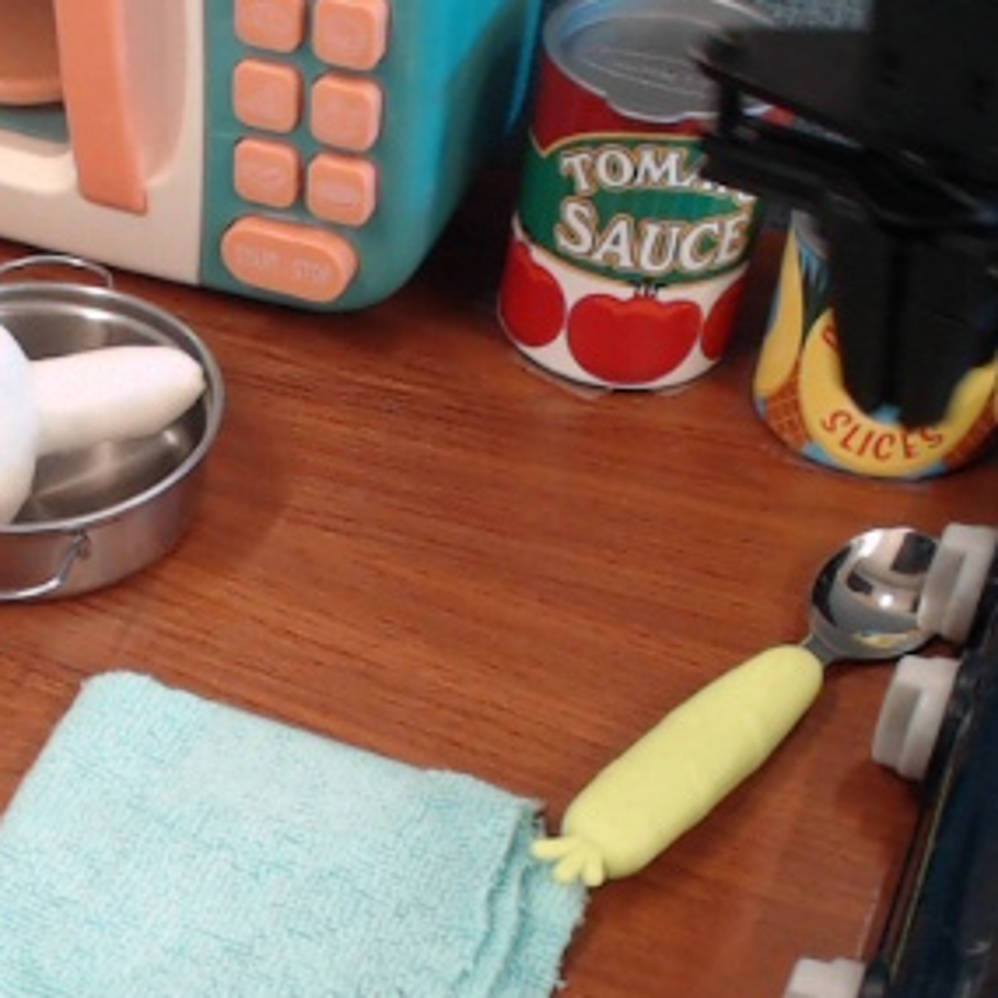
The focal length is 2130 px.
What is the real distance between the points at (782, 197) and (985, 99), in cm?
5.8
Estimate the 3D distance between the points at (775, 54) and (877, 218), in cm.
3.8
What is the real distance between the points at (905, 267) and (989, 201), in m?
0.033
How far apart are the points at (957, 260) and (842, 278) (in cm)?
2.6
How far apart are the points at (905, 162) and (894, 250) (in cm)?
2.7
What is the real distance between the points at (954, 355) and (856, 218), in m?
0.033
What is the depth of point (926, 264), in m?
0.423
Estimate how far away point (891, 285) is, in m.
0.413
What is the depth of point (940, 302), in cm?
39.9
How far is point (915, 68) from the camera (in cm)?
37.0
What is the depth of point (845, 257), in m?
0.406
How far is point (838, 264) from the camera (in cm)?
40.8
